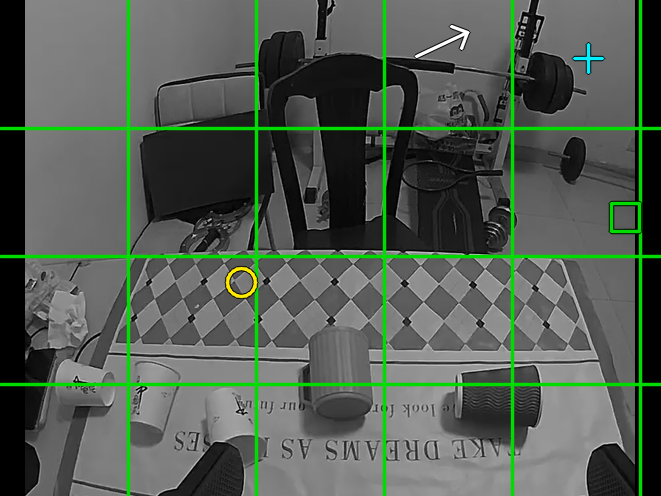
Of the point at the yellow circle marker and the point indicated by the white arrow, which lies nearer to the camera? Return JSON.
{"result": "point at the yellow circle marker"}

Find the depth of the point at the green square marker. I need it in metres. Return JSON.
{"result_m": 2.0}

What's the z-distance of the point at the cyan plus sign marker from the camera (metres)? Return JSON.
{"result_m": 1.9}

